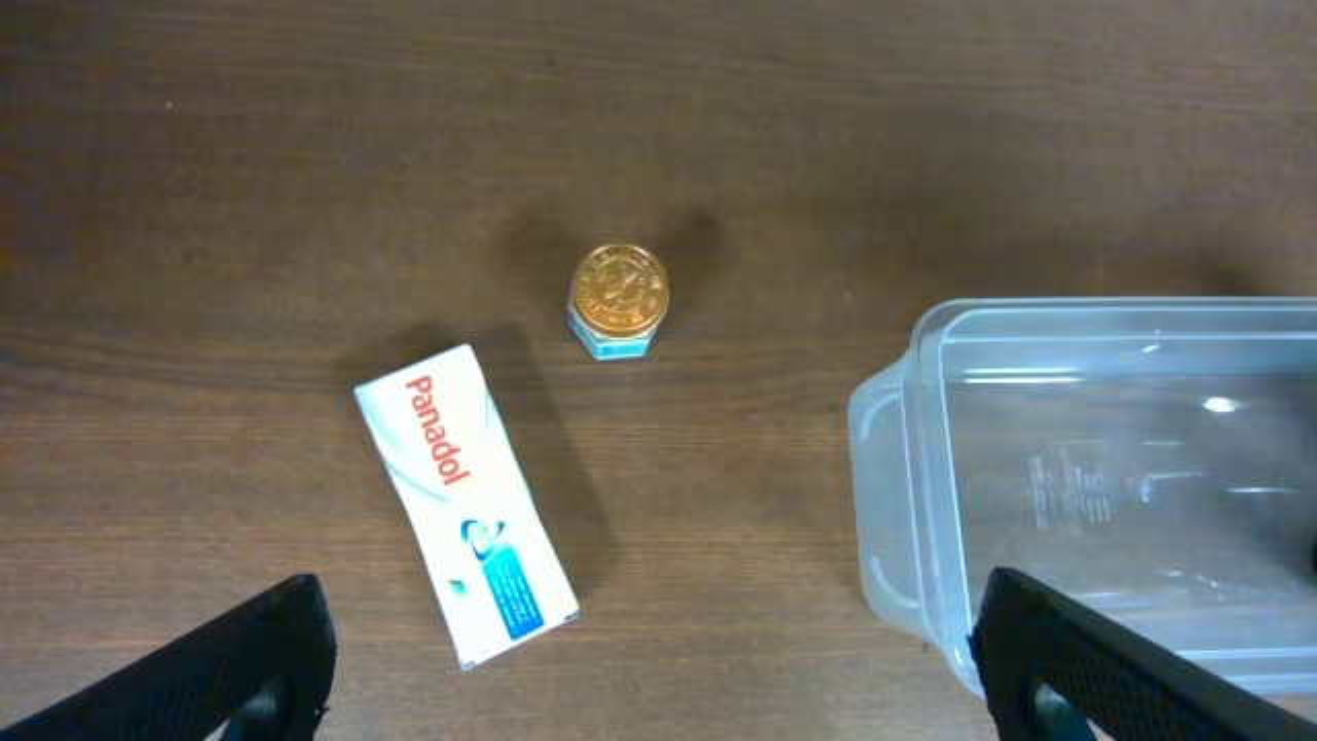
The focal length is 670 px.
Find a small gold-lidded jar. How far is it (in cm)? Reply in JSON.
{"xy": [620, 280], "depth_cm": 27.2}
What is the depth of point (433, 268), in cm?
31.9
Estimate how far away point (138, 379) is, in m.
0.294
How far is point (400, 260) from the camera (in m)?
0.318
